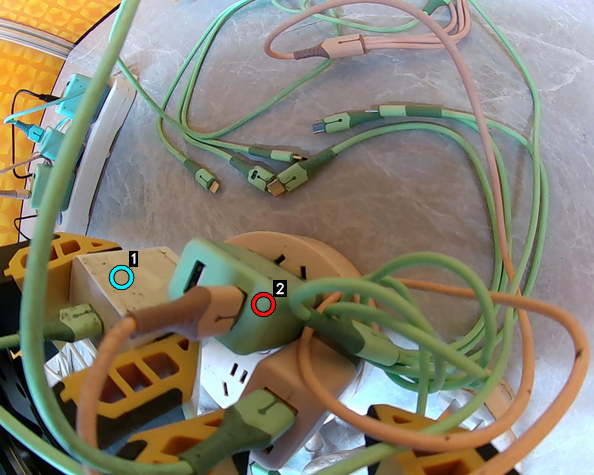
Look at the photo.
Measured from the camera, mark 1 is 107 mm away.
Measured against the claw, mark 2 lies left.
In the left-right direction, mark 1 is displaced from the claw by 72 mm left.
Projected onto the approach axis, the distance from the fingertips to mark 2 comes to 12 mm.
